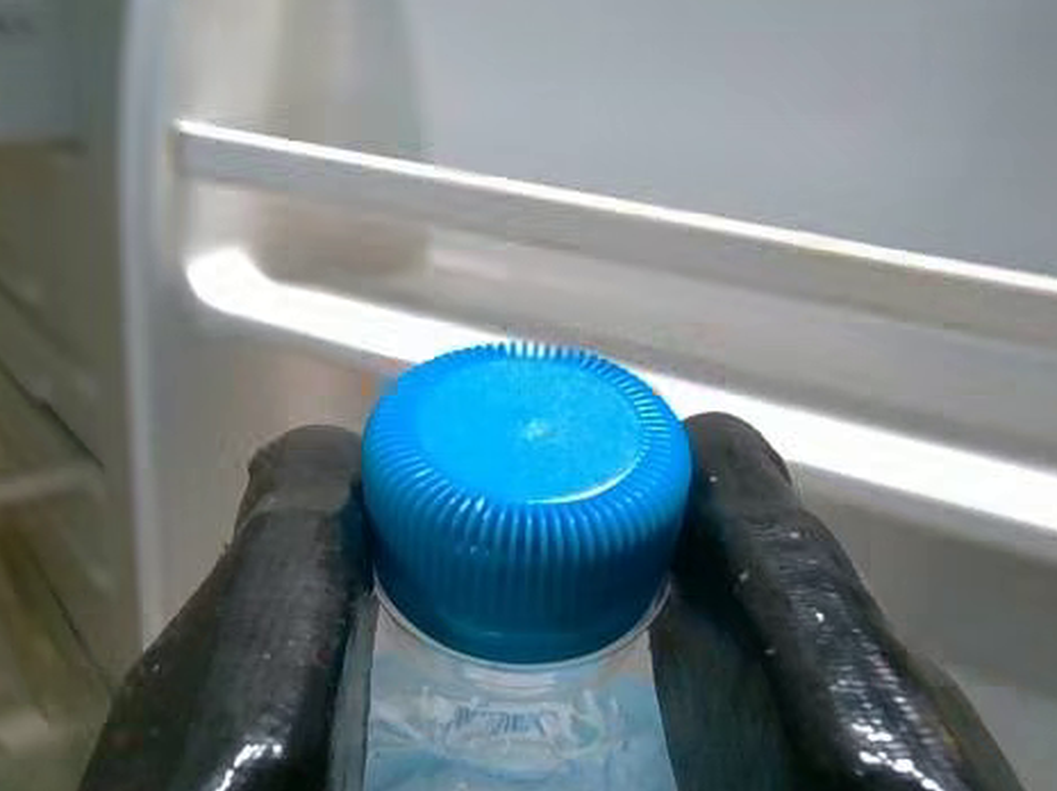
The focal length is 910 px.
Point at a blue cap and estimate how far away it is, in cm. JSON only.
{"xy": [528, 471], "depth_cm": 7.8}
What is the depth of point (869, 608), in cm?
6.6
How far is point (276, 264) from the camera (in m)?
0.27
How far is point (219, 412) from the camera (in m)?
0.29
